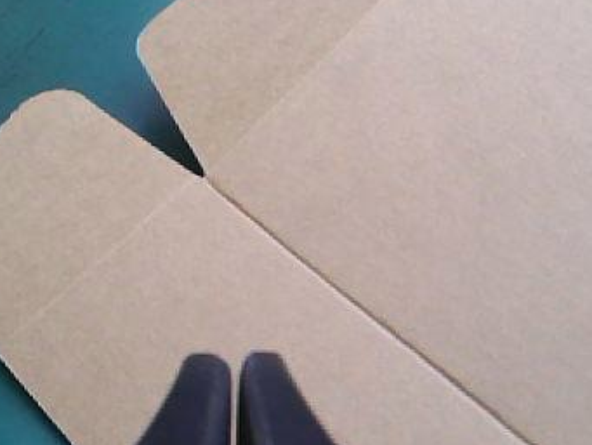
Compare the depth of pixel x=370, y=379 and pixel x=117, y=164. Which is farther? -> pixel x=117, y=164
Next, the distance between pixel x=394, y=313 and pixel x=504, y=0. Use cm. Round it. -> ~14 centimetres
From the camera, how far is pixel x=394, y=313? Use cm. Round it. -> ~30 centimetres
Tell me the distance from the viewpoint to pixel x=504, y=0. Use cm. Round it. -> ~35 centimetres
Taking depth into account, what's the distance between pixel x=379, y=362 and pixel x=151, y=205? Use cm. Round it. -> ~11 centimetres
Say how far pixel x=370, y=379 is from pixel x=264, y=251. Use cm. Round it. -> ~6 centimetres
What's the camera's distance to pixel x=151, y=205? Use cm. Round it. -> ~33 centimetres
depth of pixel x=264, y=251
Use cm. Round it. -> ~31 centimetres
